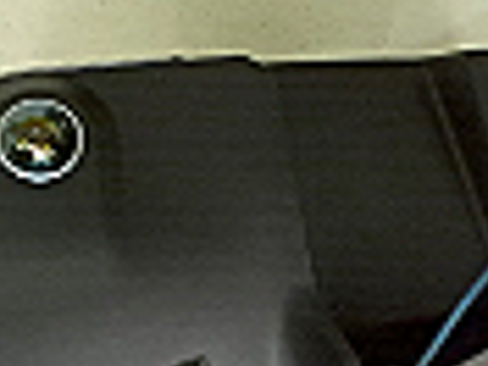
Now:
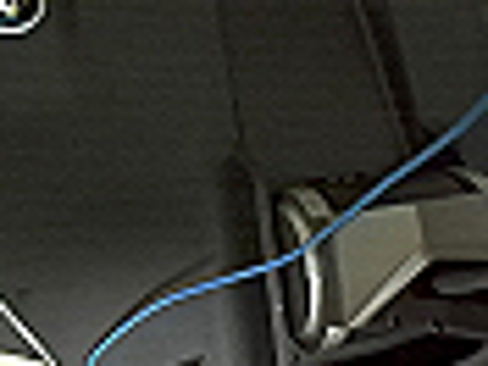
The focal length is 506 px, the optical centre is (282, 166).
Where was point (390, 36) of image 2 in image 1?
[477, 133]
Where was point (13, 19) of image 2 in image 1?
[46, 163]
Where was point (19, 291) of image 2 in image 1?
out of view
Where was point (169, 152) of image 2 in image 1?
[234, 313]
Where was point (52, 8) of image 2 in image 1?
[91, 141]
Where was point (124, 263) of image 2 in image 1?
out of view
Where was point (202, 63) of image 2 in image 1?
[268, 193]
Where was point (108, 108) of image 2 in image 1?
[159, 261]
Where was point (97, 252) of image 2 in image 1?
out of view
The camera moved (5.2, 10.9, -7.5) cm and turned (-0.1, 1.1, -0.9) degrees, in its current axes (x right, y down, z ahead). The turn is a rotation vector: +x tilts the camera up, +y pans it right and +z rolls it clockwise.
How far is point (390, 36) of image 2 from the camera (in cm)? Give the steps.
Match in image 1: (477, 133)
Lens distortion: small
With the camera's turn undone = (477, 133) rotated by (0.1, -1.1, 0.9) degrees = (466, 135)
Parallax in y = 135 − 36 = 99 px
Pixels from centre = 135 − 166 = -31 px
Depth = (focal length × move down − pixels from centre × move ahead) / parallax = (506 × 10.9 − (-31) × (-7.5)) / 99 = (5515.4 − 232.5) / 99 = 5282.9 / 99 = 53.4 cm
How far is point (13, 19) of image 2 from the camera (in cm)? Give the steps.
Match in image 1: (46, 163)
Lens distortion: small
With the camera's turn undone = (46, 163) rotated by (0.1, -1.1, 0.9) degrees = (34, 158)
Parallax in y = 158 − 19 = 139 px
Pixels from centre = 158 − 166 = -8 px
Depth = (focal length × move down − pixels from centre × move ahead) / parallax = (506 × 10.9 − (-8) × (-7.5)) / 139 = (5515.4 − 60) / 139 = 5455.4 / 139 = 39.2 cm
